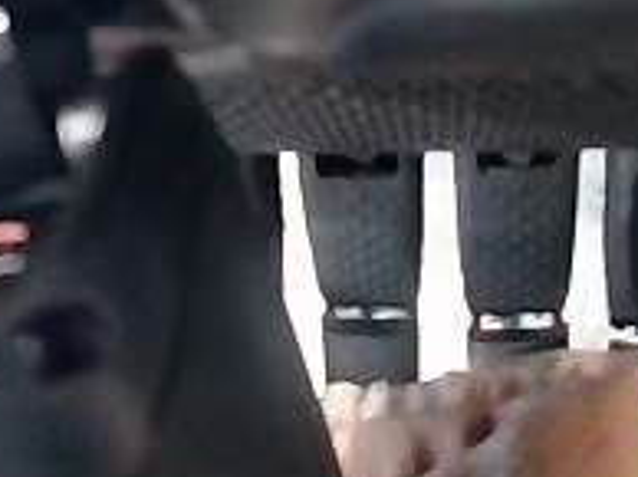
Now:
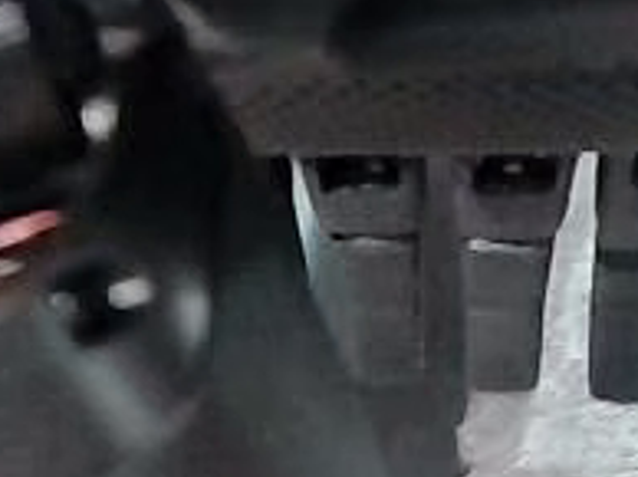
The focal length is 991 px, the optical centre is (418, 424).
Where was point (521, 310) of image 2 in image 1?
moved
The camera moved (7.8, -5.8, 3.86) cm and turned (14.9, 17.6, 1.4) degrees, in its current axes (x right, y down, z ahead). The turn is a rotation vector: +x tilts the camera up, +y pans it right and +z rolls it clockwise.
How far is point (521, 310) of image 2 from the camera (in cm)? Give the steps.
Match in image 1: it moved, so can't triangulate
Depth by eye ≈ 14.5 cm
